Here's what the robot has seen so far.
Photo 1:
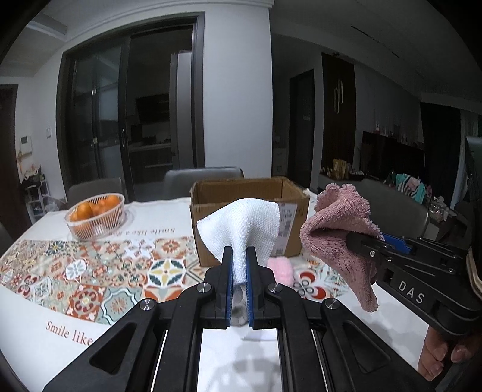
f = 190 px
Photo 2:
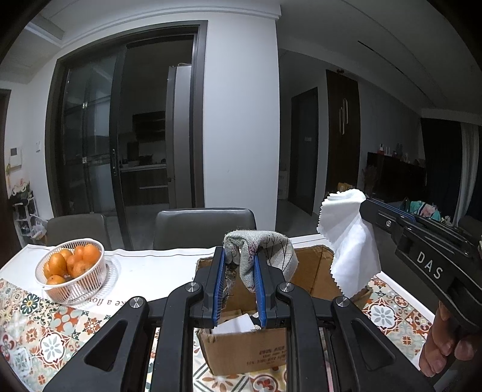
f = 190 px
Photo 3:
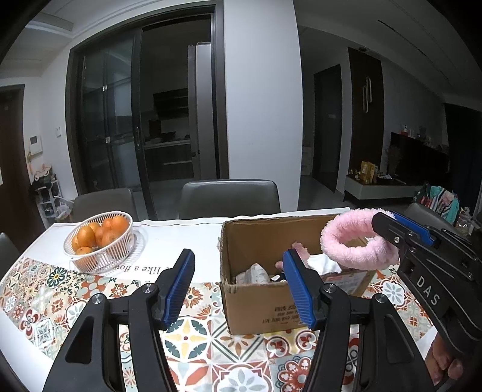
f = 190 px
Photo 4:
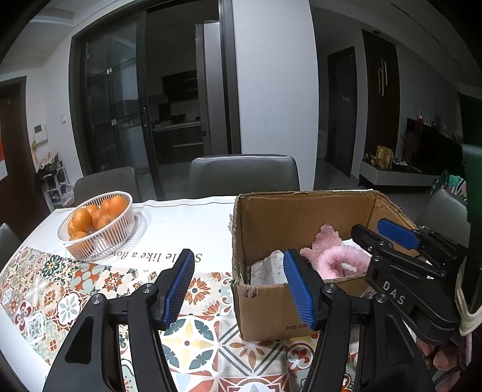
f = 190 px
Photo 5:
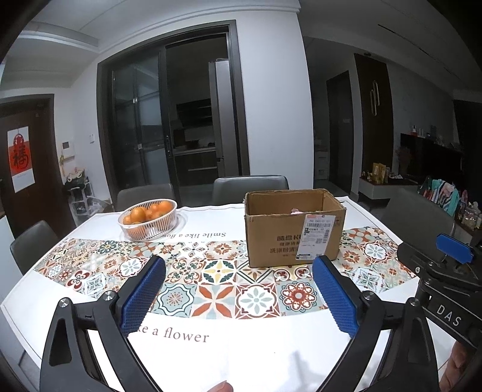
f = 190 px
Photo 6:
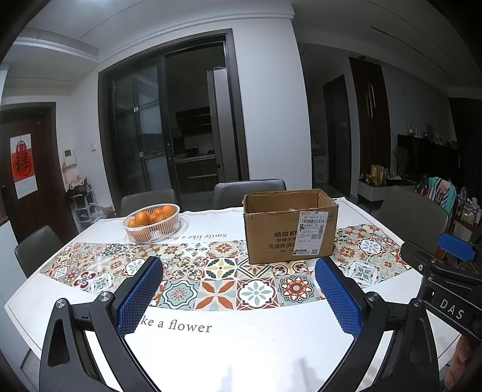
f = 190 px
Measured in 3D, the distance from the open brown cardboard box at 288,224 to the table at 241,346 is 0.9 feet.
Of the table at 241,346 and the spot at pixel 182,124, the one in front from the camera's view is the table at 241,346.
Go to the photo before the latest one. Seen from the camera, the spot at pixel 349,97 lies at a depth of 7.2 feet.
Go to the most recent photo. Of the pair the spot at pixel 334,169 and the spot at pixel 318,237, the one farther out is the spot at pixel 334,169.
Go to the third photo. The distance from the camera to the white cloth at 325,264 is 1.0 feet.
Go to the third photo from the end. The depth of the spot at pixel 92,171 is 4.7 feet.
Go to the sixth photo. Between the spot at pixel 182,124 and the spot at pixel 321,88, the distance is 9.8 feet.
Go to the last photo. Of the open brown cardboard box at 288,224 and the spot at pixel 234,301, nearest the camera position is the spot at pixel 234,301.
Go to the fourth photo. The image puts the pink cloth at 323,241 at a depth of 0.9 feet.
